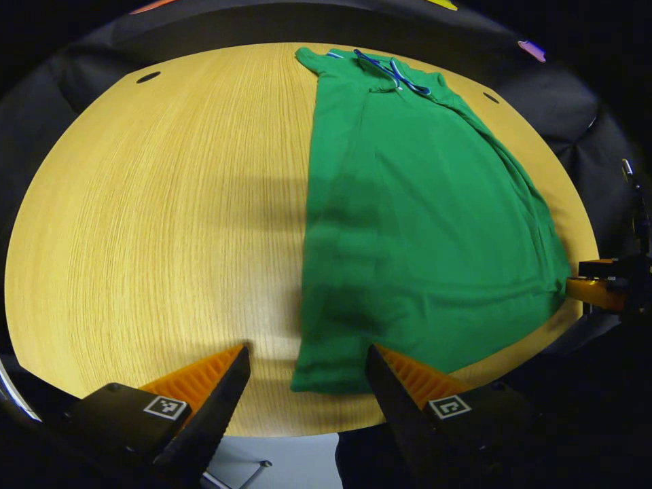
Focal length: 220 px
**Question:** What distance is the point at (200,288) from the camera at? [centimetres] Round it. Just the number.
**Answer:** 13

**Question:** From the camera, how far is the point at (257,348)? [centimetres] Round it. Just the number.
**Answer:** 13

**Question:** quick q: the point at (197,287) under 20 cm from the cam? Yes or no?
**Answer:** Yes.

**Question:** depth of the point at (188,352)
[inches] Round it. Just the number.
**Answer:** 5

